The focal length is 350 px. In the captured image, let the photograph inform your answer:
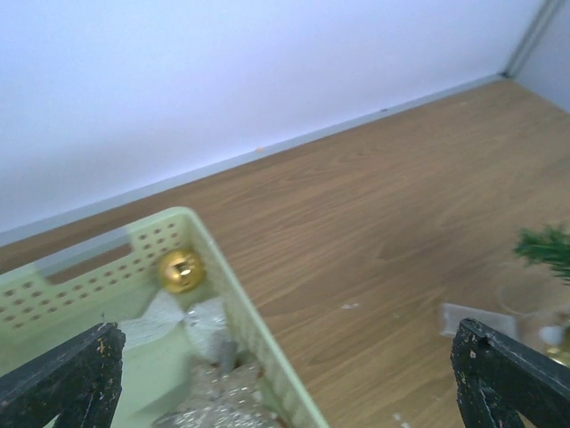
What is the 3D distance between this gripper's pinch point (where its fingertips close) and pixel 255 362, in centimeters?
24.6

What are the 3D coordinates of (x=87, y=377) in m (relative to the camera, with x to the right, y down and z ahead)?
(-0.045, 0.037, 0.079)

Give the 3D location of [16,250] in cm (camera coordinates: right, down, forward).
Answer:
(-31.6, 3.8, 40.8)

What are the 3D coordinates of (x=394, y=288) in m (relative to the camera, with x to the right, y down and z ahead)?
(0.129, 0.083, 0.408)

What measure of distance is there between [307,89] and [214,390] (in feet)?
1.413

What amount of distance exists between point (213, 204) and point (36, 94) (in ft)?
0.735

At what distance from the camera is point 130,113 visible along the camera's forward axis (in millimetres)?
416

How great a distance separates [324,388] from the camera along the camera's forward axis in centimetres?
33.5

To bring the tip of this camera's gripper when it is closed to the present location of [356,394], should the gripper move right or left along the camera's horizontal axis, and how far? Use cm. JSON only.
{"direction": "right", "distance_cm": 6.9}

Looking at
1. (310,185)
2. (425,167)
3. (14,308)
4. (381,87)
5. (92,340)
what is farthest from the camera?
(381,87)

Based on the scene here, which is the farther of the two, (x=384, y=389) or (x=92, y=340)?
(x=384, y=389)

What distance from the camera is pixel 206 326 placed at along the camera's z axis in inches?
13.71

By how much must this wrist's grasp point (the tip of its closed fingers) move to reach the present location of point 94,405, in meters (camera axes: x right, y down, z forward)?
(-0.046, 0.011, -0.012)

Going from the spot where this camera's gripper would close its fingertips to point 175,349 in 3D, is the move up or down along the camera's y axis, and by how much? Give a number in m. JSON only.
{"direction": "down", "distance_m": 0.095}

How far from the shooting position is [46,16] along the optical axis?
0.309 m

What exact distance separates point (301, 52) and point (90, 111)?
0.280 meters

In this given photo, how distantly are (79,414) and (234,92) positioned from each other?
447mm

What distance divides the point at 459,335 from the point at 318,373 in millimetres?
280

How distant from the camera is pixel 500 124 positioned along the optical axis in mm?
640

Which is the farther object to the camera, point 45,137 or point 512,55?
point 512,55

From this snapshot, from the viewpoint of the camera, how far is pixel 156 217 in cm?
34.5

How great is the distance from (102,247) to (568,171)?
68.9 centimetres

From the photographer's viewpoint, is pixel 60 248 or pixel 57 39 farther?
pixel 60 248

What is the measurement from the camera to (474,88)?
2.352 ft

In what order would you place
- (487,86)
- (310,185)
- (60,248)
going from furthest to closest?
(487,86), (310,185), (60,248)

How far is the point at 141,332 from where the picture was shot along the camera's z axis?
1.128 ft

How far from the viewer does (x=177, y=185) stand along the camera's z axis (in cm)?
49.9
